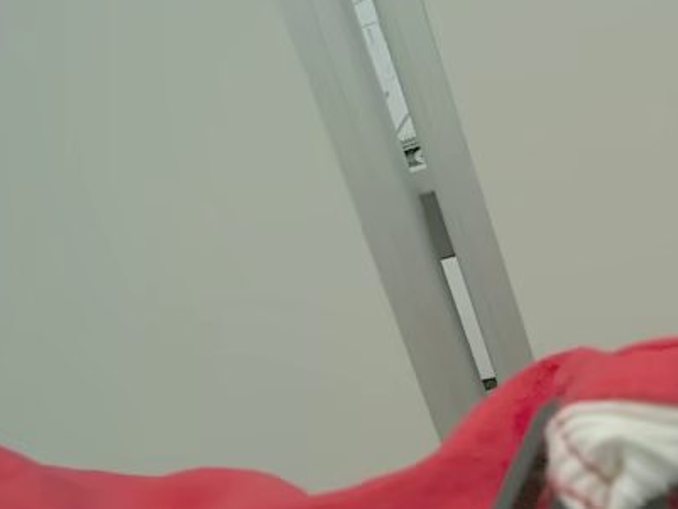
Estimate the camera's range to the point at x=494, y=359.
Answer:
52.2 cm
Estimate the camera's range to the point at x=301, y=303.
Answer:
58.3 cm
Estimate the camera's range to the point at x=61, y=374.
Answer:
68.5 cm
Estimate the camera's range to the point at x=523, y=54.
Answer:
48.4 cm
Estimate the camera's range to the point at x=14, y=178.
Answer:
67.1 cm
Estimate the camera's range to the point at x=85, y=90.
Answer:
63.0 cm
